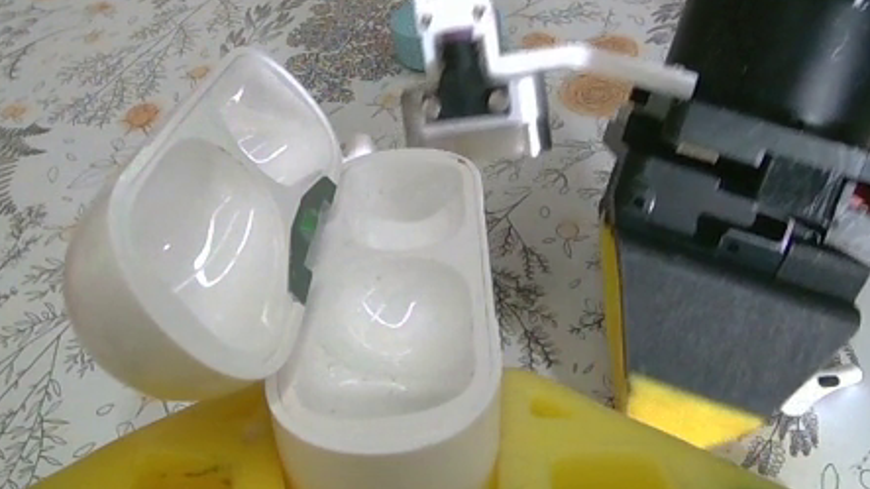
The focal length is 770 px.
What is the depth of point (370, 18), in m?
0.468
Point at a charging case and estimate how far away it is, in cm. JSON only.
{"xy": [242, 258], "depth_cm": 7.3}
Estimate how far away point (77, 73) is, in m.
0.458
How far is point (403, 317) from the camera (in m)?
0.074
